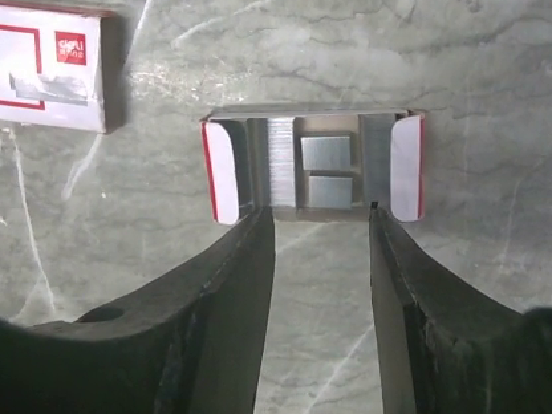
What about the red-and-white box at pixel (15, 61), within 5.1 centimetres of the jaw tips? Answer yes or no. no
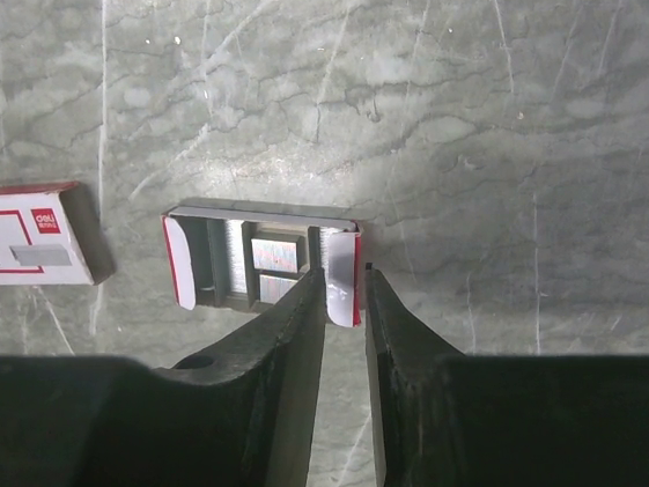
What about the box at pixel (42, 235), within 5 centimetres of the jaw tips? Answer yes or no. no
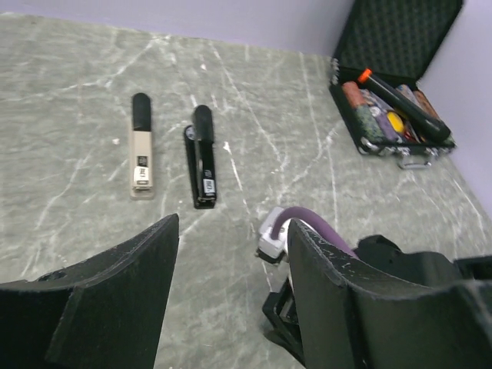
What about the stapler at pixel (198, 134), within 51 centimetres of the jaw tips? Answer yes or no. yes
